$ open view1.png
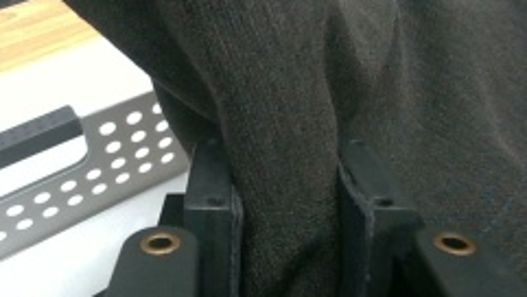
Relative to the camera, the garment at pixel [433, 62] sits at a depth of 18 centimeters.
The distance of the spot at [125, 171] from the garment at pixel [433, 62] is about 18 centimeters.
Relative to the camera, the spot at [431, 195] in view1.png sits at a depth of 16 centimeters.
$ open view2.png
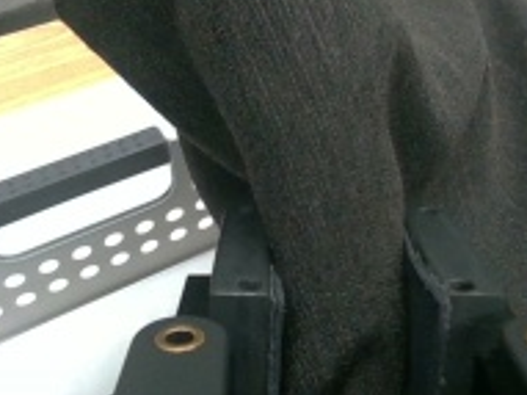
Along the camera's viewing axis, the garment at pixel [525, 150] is 17 centimeters out.
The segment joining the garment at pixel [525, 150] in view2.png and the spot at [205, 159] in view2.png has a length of 10 centimeters.
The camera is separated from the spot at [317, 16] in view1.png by 9 centimeters.
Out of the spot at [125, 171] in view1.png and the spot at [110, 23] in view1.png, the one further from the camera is the spot at [125, 171] in view1.png.
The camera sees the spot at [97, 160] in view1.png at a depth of 26 centimeters.
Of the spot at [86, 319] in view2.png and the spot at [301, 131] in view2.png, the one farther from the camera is the spot at [86, 319] in view2.png.
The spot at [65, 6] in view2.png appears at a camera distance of 9 centimeters.
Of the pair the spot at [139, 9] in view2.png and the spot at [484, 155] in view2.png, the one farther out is the spot at [484, 155] in view2.png.
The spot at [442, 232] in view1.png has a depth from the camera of 8 centimeters.
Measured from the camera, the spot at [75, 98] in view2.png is 37 centimeters away.
